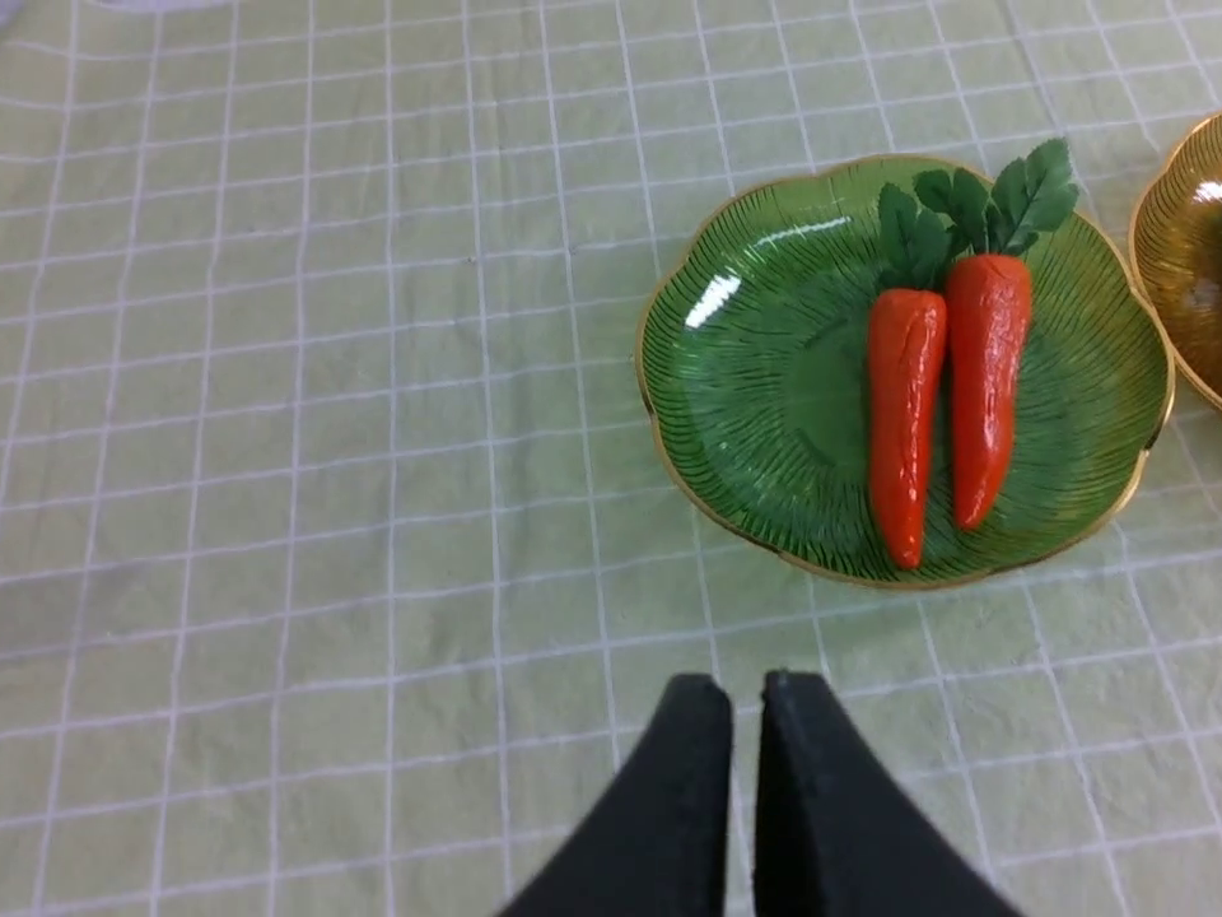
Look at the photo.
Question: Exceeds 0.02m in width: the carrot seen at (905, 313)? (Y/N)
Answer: Y

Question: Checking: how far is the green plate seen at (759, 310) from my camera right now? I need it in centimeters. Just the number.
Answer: 59.0

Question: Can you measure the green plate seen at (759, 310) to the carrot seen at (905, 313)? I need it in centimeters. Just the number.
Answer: 8.3

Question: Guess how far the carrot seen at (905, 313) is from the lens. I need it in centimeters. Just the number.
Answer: 54.3

